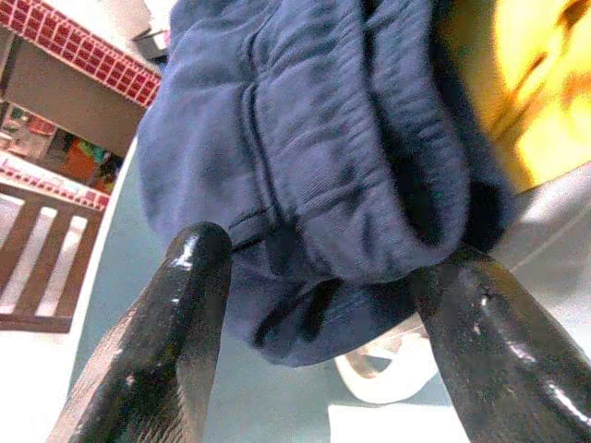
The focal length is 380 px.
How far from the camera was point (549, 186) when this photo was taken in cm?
9.2

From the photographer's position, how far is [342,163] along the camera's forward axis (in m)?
0.087

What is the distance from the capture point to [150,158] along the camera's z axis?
0.527 ft

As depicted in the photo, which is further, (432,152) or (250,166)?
(250,166)

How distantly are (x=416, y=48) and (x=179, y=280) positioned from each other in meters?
0.072

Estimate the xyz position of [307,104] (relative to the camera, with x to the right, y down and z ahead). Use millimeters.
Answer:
(3, -32, 102)

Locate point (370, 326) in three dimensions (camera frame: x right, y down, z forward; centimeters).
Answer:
(2.5, 3.6, 12.5)

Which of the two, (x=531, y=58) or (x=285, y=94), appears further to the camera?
(x=285, y=94)

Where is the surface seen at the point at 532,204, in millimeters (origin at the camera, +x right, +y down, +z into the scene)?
(59, -4, 93)

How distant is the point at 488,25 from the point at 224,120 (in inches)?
3.20

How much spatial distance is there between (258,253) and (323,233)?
0.085ft

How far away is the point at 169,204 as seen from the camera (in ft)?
0.503

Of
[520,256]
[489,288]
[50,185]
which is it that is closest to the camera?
[489,288]

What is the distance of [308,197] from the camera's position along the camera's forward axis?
95 mm

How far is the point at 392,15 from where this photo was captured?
91mm

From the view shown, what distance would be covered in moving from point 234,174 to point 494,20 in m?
0.083

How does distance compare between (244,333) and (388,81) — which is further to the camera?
(244,333)

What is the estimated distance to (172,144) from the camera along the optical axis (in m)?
0.149

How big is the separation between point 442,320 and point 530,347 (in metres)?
0.022

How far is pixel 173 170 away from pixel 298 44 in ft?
0.241

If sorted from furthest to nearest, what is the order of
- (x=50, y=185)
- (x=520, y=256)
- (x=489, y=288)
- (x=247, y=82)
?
(x=50, y=185), (x=247, y=82), (x=520, y=256), (x=489, y=288)

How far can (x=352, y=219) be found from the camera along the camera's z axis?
8.5 centimetres

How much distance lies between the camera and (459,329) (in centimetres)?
7.3
